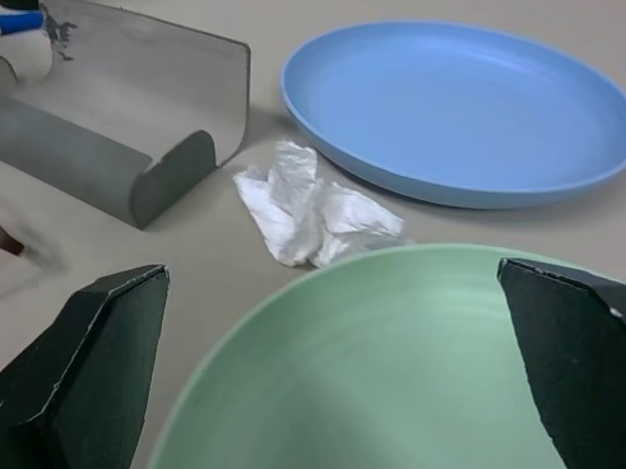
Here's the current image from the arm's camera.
So which is further, the spot at x=31, y=286 or the spot at x=307, y=170? Format: JSON
Answer: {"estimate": "spot at x=307, y=170"}
Which is at a greater distance from the camera, the spot at x=384, y=217 or the spot at x=392, y=428? Format: JSON
Answer: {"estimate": "spot at x=384, y=217"}
For this photo, is the spot at x=480, y=212 or the spot at x=334, y=361 closer to the camera? Format: JSON
Answer: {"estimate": "spot at x=334, y=361"}
Where along the depth axis is the spot at x=203, y=275, counting from the camera (cm)? Format: JSON
Answer: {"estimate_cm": 18.7}
